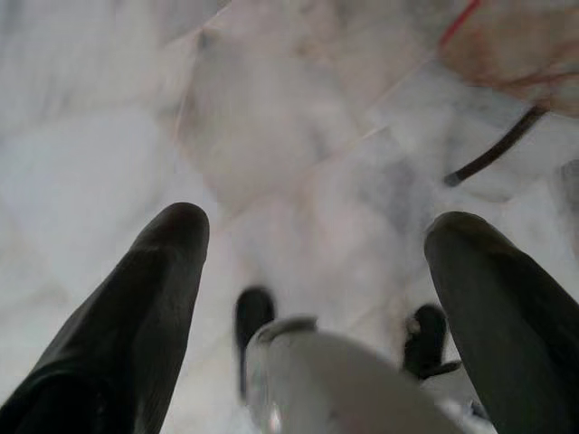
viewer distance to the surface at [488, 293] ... 7.4cm
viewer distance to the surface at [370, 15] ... 72.4cm
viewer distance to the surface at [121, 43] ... 63.8cm
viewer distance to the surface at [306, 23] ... 68.6cm
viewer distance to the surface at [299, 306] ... 63.5cm
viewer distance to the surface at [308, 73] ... 67.4cm
